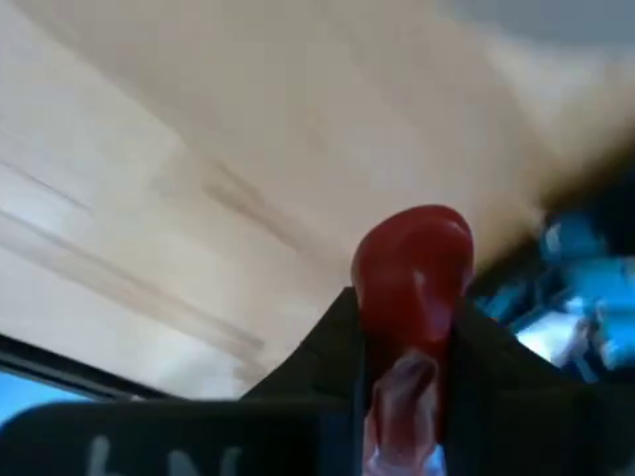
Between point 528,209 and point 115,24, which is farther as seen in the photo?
point 528,209

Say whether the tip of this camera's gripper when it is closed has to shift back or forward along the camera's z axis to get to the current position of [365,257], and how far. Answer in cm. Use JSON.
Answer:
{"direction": "back", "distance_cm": 2.0}

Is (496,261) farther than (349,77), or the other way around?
(496,261)

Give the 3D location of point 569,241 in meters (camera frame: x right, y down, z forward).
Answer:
(0.154, 0.002, 0.250)

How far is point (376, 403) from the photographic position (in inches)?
3.54

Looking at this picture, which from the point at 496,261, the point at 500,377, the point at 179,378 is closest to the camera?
the point at 500,377

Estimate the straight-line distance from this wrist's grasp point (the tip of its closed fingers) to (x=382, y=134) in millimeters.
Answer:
121

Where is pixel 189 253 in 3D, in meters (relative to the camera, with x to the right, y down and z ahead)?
(-0.069, 0.008, 0.239)

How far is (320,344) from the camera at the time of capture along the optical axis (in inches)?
2.85

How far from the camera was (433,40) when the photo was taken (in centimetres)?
18.2

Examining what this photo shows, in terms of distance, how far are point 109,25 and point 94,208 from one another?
0.088m

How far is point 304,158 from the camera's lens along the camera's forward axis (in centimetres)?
21.1

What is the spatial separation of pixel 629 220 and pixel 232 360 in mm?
262

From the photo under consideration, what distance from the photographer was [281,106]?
0.641 feet

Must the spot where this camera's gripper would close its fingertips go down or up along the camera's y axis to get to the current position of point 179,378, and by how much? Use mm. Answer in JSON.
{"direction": "down", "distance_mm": 80}

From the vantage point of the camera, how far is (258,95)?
0.629ft

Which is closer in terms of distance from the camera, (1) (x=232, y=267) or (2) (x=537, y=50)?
(2) (x=537, y=50)

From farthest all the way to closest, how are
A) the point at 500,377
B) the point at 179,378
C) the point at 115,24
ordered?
1. the point at 179,378
2. the point at 115,24
3. the point at 500,377

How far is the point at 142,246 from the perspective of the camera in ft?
0.771

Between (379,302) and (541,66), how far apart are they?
0.553ft

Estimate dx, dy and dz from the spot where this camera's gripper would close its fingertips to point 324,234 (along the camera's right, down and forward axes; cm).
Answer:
(-1.3, -2.0, 13.1)

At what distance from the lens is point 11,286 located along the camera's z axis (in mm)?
246

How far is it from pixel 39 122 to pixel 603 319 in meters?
0.322

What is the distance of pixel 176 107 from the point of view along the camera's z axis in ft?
0.629

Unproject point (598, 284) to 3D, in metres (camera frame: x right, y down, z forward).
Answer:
(0.174, 0.029, 0.253)

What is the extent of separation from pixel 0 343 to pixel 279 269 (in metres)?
0.175

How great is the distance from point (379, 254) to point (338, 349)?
23mm
